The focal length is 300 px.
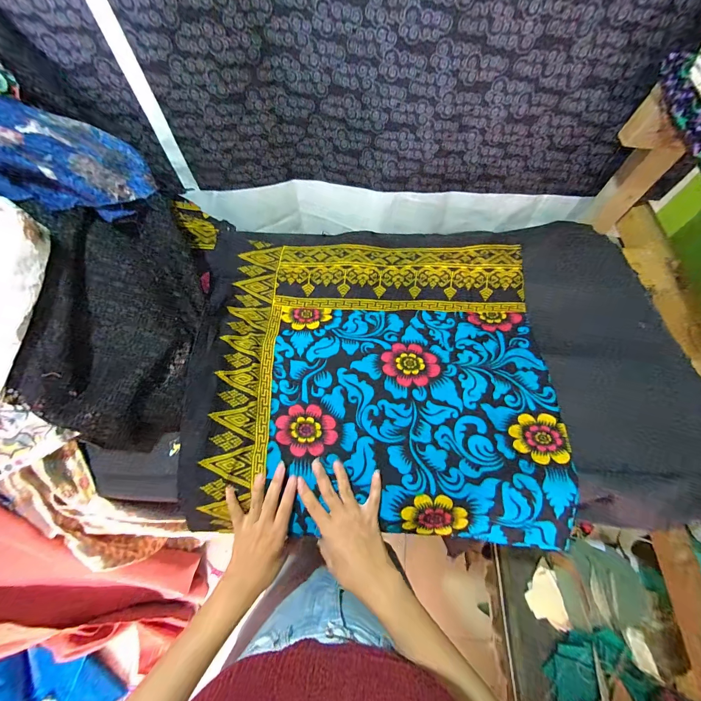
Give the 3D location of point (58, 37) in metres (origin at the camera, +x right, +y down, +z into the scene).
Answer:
(-0.436, -0.466, 0.451)

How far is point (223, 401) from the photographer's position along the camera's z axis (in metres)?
0.441

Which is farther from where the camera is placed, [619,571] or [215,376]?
[619,571]

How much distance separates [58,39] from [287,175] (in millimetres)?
382

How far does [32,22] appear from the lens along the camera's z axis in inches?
17.02

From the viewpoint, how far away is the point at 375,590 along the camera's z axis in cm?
35.3

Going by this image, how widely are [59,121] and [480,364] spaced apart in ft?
2.409

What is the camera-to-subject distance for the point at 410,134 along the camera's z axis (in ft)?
1.925

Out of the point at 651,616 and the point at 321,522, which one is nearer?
the point at 321,522

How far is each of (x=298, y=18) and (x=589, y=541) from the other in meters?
1.044

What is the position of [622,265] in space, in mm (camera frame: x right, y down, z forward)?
(522, -162, 581)

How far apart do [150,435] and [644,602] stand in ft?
2.883

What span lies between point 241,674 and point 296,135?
2.731 feet

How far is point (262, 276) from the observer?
0.546 meters

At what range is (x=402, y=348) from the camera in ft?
1.611

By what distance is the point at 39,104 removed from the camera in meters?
0.470

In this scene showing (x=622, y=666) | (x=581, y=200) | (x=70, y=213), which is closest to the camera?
(x=70, y=213)

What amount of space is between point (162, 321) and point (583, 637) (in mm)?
861

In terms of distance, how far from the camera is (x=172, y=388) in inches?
16.21

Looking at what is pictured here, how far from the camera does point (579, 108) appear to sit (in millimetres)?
543

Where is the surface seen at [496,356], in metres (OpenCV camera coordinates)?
(0.234, 0.009, 0.485)

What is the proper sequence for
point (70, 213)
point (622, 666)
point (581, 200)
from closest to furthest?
point (70, 213) < point (622, 666) < point (581, 200)

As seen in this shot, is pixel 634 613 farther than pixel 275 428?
Yes
